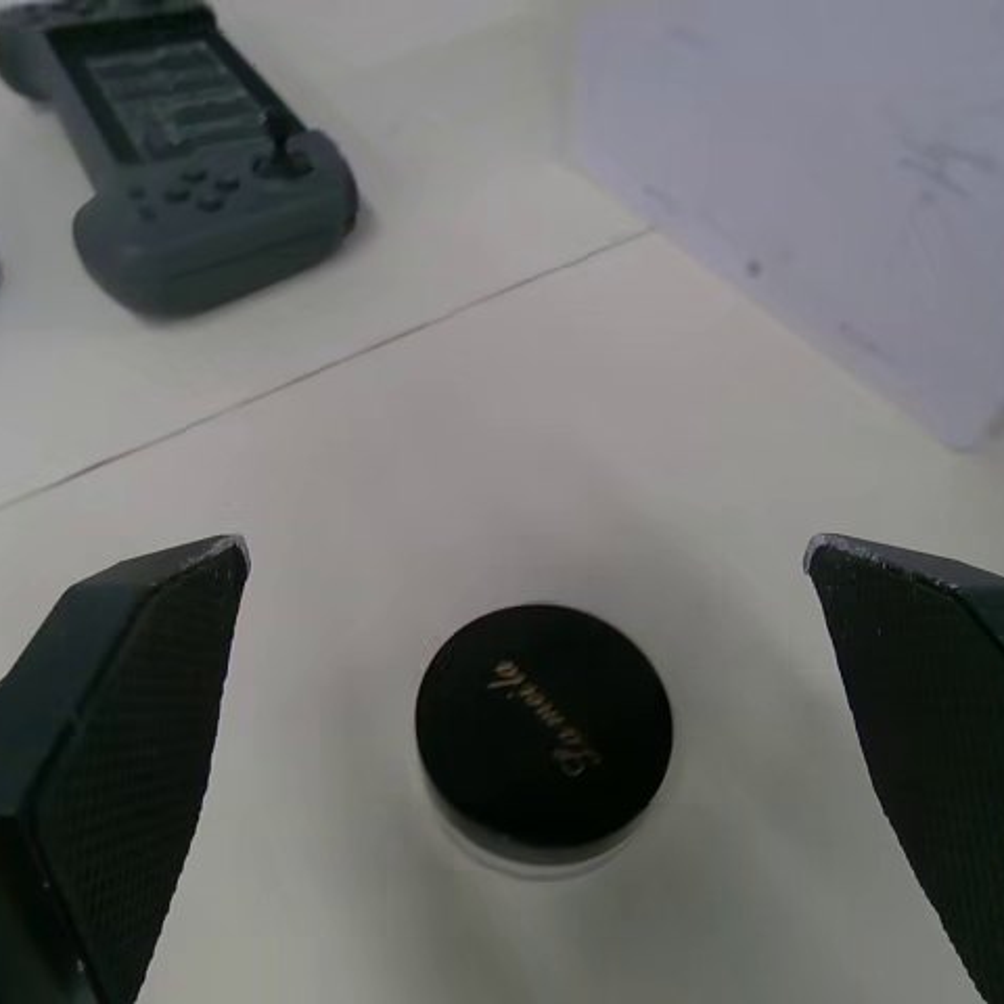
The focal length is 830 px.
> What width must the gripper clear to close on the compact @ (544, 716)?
The compact @ (544, 716): about 4.9 centimeters.
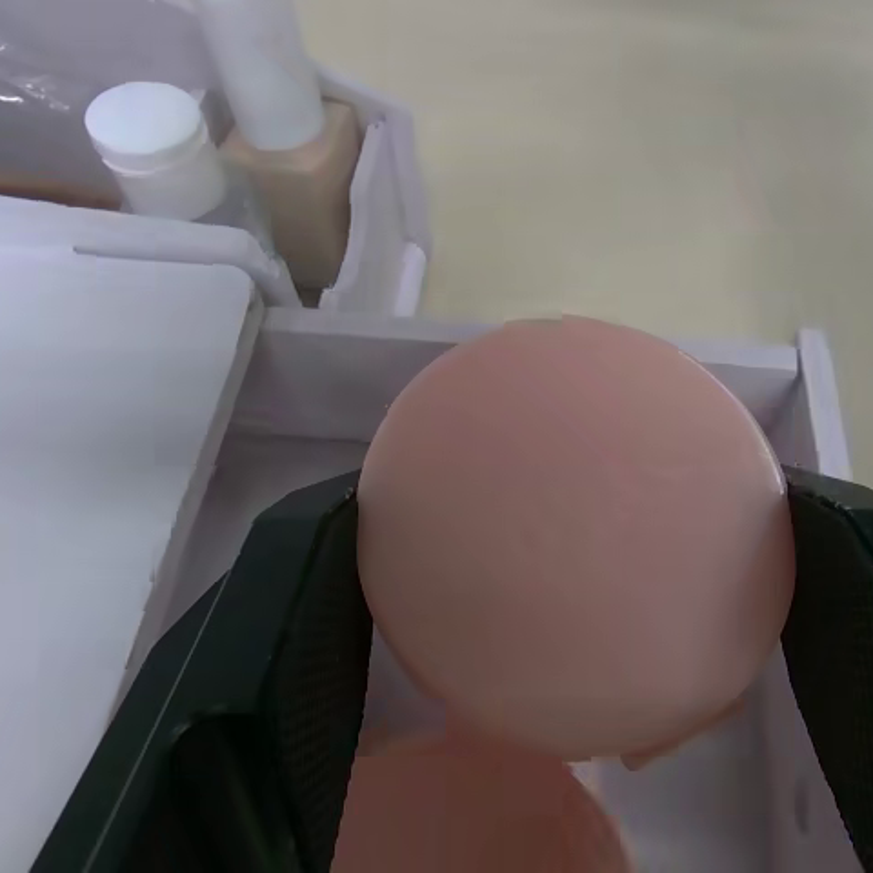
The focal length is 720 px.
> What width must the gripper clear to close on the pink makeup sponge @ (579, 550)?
The pink makeup sponge @ (579, 550): about 5.3 centimeters.
